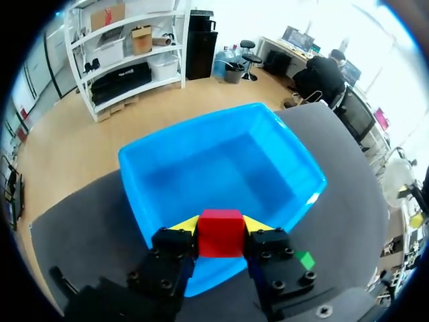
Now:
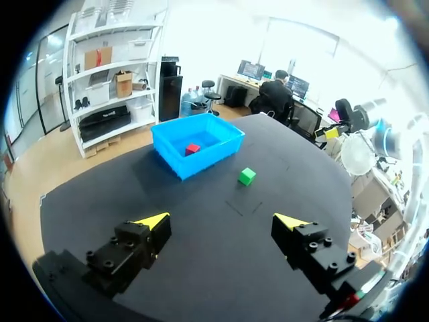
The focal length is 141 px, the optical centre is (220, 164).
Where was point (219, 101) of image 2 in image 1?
[258, 65]
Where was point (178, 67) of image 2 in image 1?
[212, 22]
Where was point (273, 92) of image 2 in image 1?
[325, 71]
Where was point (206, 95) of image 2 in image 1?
[244, 56]
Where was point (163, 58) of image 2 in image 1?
[193, 11]
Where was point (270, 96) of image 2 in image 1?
[320, 74]
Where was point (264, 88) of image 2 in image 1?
[314, 62]
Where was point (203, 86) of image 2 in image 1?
[241, 45]
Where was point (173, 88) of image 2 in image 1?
[206, 43]
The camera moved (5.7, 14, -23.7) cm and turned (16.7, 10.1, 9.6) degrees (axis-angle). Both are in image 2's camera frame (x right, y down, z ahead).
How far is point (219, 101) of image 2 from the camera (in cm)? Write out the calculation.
In image 1: (258, 65)
Lens distortion: too large to triangulate
Depth by eye ~ 289.2 cm
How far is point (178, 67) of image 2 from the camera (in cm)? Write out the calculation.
In image 1: (212, 22)
Lens distortion: too large to triangulate
Depth by eye ~ 166.0 cm
